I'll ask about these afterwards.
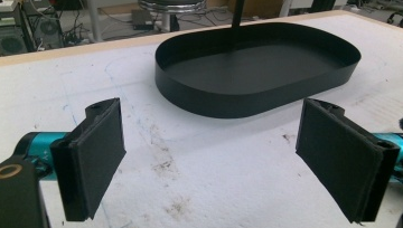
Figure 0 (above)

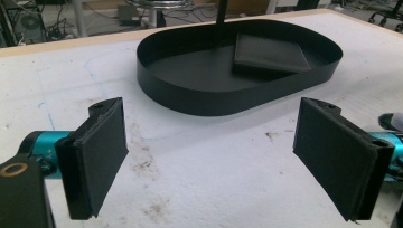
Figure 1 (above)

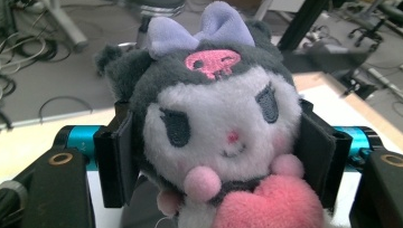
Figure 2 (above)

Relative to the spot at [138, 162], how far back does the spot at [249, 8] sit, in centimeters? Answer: 250.3 cm
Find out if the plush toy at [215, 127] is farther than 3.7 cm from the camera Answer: Yes
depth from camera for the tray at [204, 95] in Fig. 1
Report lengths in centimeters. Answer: 22.8 cm
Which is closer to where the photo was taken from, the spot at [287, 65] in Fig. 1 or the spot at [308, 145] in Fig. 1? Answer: The spot at [308, 145] in Fig. 1
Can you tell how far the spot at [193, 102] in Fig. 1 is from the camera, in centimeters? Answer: 23.3 cm
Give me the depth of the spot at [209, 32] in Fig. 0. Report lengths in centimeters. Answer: 35.1 cm
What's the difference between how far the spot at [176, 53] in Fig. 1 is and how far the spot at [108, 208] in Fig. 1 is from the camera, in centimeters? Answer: 18.0 cm
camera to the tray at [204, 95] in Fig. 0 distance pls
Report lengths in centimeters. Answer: 23.3 cm
